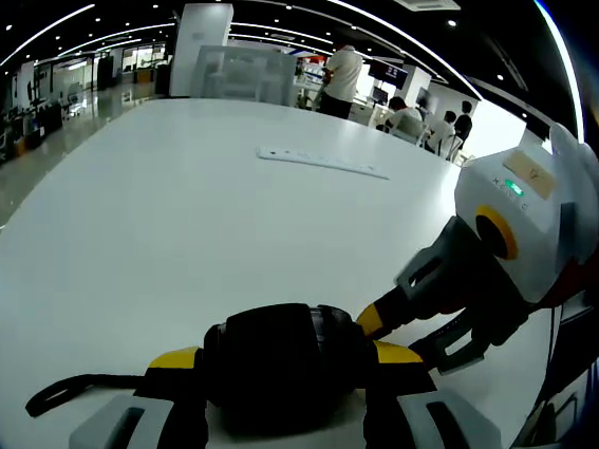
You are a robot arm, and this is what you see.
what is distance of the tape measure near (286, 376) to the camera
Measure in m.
~0.06 m

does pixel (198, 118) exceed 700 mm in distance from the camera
no

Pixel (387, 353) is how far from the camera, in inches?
~3 in

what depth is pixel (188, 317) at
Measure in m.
~0.14 m

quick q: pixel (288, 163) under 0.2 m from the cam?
no

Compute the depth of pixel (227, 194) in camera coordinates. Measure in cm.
~26 cm

